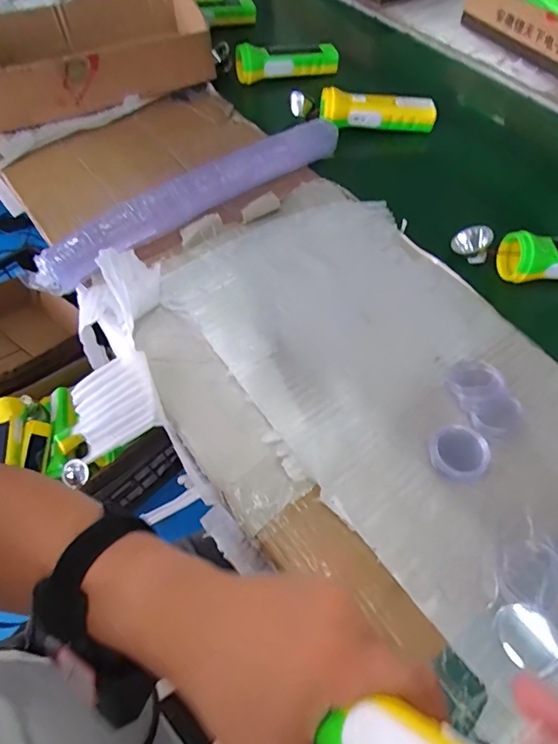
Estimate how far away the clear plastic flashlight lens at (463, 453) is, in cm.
39.4
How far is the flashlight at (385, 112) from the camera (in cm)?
66.2
